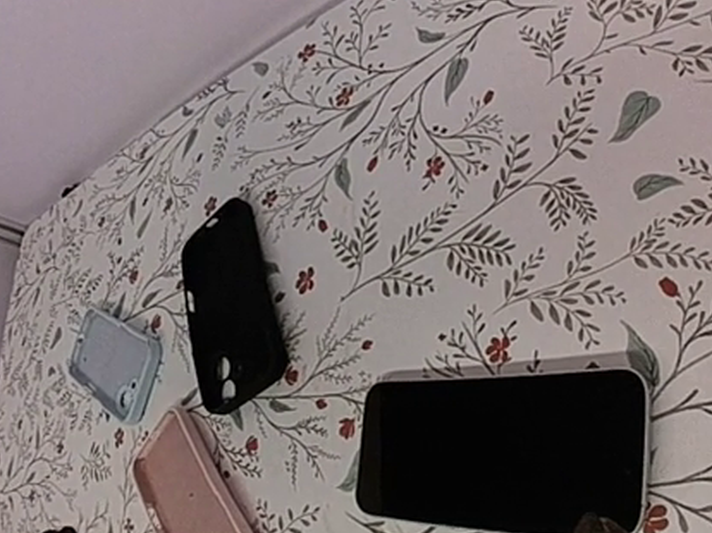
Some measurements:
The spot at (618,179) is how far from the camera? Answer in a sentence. The depth is 25.5 cm.
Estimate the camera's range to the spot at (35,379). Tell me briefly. Maybe 61.7 cm.
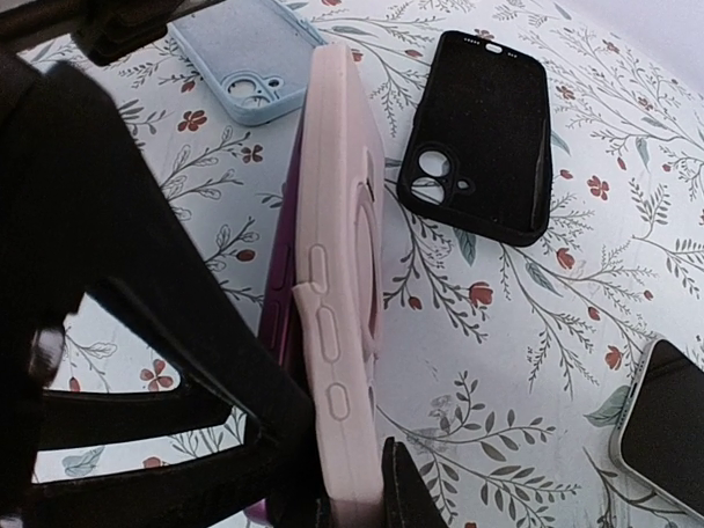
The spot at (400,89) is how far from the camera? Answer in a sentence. The depth is 21.4 cm.
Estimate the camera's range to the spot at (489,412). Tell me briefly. Maybe 14.7 cm.
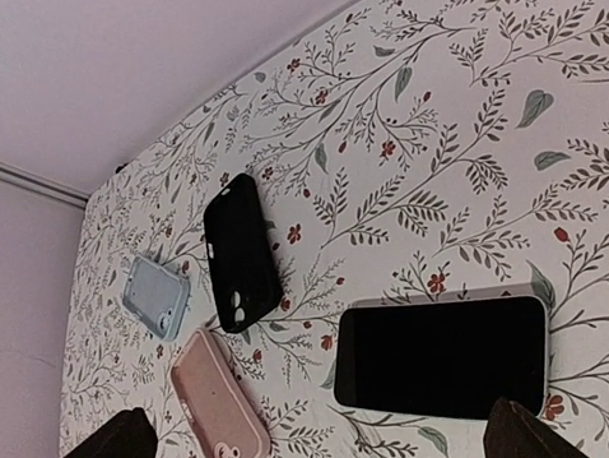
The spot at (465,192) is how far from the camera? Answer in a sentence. The depth is 27.0 cm.
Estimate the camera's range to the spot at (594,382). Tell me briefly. Maybe 18.4 cm.
